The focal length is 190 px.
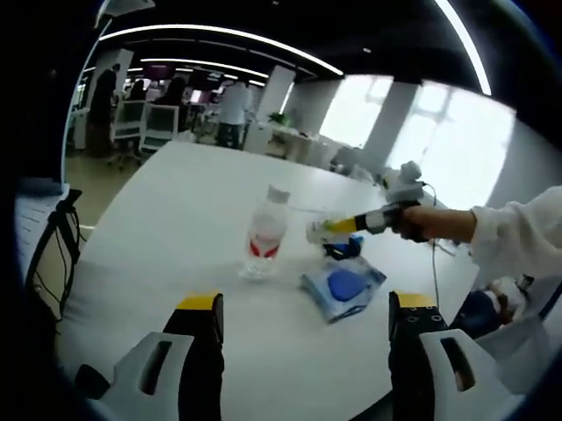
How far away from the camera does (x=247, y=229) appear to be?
0.44 m

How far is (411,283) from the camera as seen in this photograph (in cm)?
47.8

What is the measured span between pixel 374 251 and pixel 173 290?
563mm

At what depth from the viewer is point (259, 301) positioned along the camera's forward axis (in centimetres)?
28.6

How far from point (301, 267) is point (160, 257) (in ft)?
0.96

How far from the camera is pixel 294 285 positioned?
13.58 inches

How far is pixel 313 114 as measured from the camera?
453.8 cm

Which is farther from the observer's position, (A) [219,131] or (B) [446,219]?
(A) [219,131]

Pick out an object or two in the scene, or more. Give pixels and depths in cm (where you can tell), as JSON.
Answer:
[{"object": "water bottle", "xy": [261, 235]}, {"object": "black cable coil", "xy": [342, 250]}, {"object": "tabletop", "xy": [176, 219], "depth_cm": 36.3}, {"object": "blue packet", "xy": [341, 287], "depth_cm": 36.5}]

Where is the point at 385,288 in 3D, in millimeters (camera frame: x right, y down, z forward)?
(224, 186, 423)

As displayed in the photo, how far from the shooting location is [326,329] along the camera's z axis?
0.909 feet

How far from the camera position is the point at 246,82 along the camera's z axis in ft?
6.63

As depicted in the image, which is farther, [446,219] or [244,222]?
[244,222]

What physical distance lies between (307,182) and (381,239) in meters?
0.45

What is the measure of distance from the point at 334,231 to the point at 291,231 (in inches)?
6.78

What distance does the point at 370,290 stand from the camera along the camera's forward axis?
1.272 ft

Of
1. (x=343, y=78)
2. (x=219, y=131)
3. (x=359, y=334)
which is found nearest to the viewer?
(x=359, y=334)

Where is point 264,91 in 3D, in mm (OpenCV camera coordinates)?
(-982, -3598, 4444)
